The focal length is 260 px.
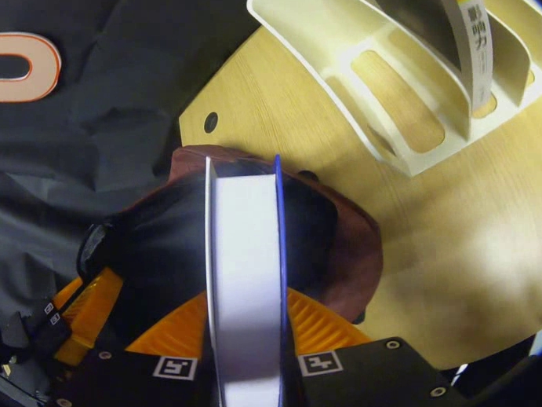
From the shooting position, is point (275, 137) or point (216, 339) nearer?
point (216, 339)

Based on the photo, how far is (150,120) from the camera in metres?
0.590

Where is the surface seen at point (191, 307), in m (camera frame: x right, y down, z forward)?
(-0.039, 0.063, 0.118)

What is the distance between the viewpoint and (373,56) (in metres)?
0.269

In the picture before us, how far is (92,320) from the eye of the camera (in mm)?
160

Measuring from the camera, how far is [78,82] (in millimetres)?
368

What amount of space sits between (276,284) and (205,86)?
630mm

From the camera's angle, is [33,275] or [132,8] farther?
[33,275]

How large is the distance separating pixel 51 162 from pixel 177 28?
1.862 feet

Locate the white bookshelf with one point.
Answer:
(361,46)

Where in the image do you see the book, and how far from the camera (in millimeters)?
(242, 243), 119 millimeters

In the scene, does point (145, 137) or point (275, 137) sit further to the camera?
point (145, 137)

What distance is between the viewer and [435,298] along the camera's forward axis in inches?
8.85

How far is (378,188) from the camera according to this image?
0.952ft

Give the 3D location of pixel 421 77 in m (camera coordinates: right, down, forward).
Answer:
(0.191, -0.165, 0.231)

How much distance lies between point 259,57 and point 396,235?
460 millimetres

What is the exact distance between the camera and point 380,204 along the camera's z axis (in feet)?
0.943

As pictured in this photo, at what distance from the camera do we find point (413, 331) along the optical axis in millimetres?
235

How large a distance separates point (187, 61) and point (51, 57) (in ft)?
1.005
